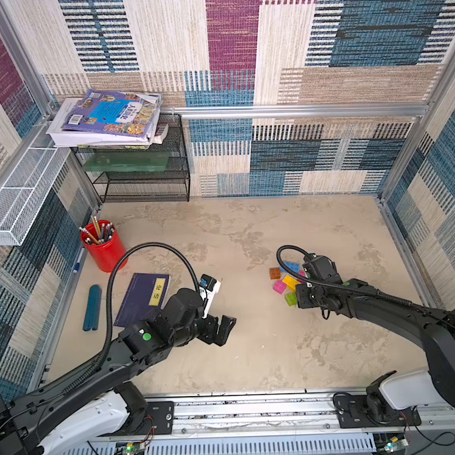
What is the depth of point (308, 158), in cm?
114.3
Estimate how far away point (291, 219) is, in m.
1.17
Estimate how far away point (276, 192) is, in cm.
127.4
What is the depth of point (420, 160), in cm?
103.9
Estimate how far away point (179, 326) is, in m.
0.60
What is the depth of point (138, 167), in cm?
95.8
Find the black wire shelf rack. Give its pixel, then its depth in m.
(160, 170), 0.962 m
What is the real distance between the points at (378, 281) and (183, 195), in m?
0.73
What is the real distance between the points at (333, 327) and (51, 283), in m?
0.89
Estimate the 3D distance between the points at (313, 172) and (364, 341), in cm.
63.7
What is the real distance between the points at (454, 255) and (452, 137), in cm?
35.2
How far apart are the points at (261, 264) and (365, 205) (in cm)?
52.1
